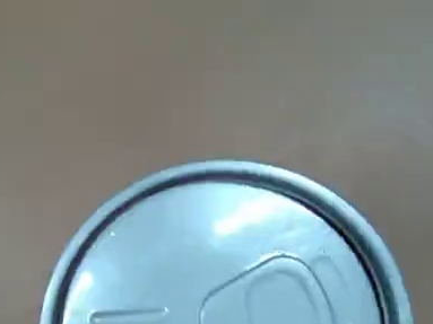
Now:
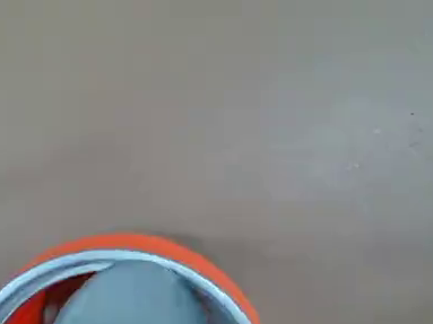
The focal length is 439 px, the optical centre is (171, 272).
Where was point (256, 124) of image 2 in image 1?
[298, 71]
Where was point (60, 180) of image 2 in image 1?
[106, 165]
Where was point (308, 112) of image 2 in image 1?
[351, 48]
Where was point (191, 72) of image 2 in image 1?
[222, 32]
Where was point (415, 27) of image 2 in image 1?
out of view
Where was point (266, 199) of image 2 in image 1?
[323, 146]
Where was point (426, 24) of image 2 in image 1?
out of view
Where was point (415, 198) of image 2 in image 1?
out of view
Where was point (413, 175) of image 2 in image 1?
out of view
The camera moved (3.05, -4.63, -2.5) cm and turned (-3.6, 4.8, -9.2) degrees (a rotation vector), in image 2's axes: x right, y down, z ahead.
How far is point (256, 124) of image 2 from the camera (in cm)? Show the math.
In image 1: (298, 71)
Lens distortion: small
Corrected for the turn = (298, 71) rotated by (3.6, -4.8, 9.2) degrees = (295, 62)
Shift in y = 62 − 124 = -62 px
Pixels from centre = 62 − 272 = -210 px
Depth = (focal length × move down − pixels from centre × move ahead) / shift = (439 × (-4.63) − (-210) × (-2.5)) / (-62) = (-2032.57 − 525) / (-62) = -2557.57 / (-62) = 41.3 cm
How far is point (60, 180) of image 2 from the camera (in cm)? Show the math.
In image 1: (106, 165)
Lens distortion: small
Corrected for the turn = (106, 165) rotated by (3.6, -4.8, 9.2) degrees = (87, 121)
Shift in y = 121 − 180 = -59 px
Pixels from centre = 121 − 272 = -151 px
Depth = (focal length × move down − pixels from centre × move ahead) / shift = (439 × (-4.63) − (-151) × (-2.5)) / (-59) = (-2032.57 − 377.5) / (-59) = -2410.07 / (-59) = 40.8 cm
